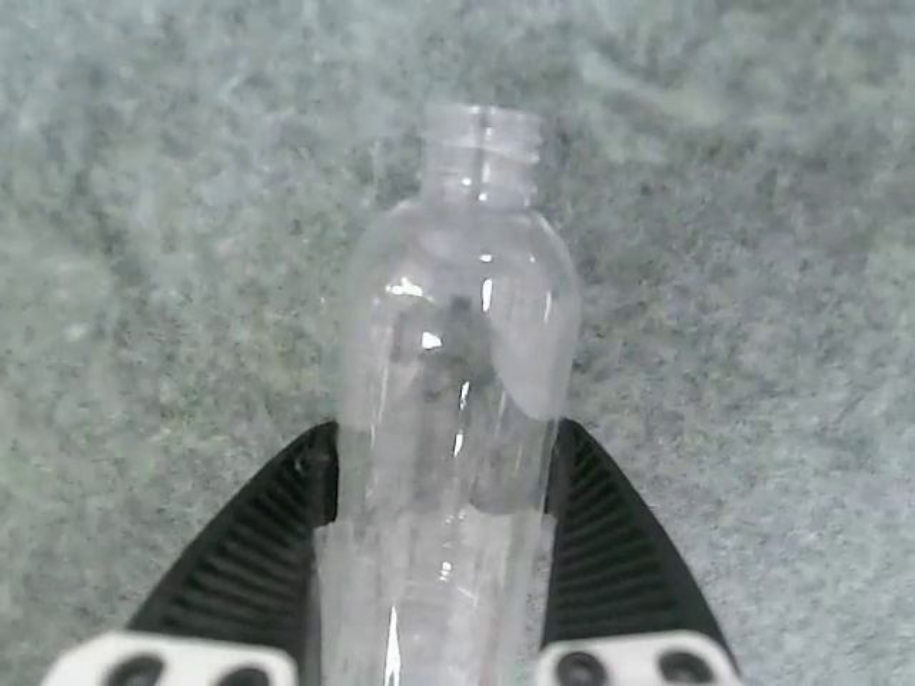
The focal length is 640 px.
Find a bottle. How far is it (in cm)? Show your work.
Pixel: (462, 306)
Endpoints: (339, 390), (564, 408)
Size in the image = √((564 - 339)² + (408 - 390)²) = 226 px
Physical size ≈ 4.8 cm
Depth = focal length × physical size / size in the image = 640 × 4.8 / 226 = 13.6 cm
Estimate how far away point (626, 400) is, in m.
0.145
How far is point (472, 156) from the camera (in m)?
0.120
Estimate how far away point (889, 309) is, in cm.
14.1
